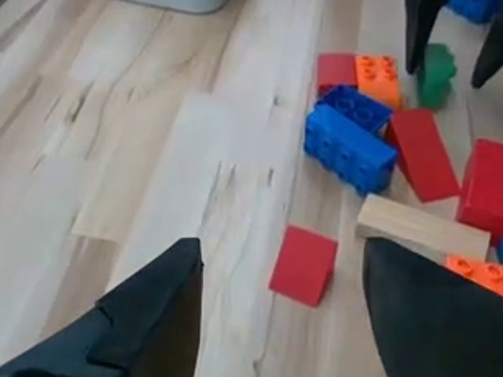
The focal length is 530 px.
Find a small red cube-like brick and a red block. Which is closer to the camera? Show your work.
Small red cube-like brick: pixel (302, 274), depth ≈ 30.6 cm
Red block: pixel (412, 135), depth ≈ 36.4 cm
Depths: 30.6 < 36.4
Answer: small red cube-like brick
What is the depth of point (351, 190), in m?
0.359
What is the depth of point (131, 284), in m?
0.083
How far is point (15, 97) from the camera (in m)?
0.436
